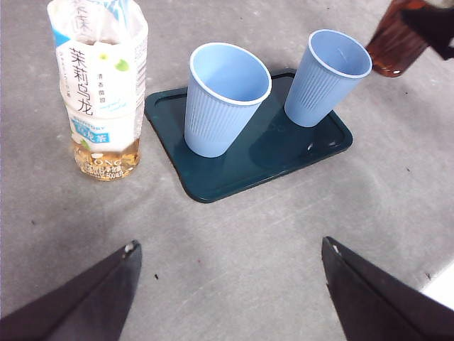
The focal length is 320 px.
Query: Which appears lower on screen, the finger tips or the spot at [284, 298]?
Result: The spot at [284, 298].
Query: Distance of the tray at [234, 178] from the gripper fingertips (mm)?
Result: Approximately 255 mm.
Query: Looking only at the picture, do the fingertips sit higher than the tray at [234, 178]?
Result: No.
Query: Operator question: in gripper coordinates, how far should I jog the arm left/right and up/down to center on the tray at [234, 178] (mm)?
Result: 1 mm to the right; 69 mm down.
